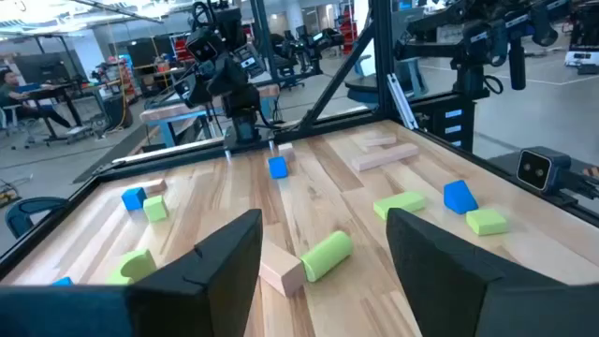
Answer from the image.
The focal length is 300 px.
1. With a gradient filter shading the lower part of the frame, which of the green cylinder at (331,251) or the light green cube at (408,200) receives heavier shading?
the green cylinder
2. Relative to the light green cube at (408,200), which way, right or left in the camera view, is the gripper's sideways misalignment?
left
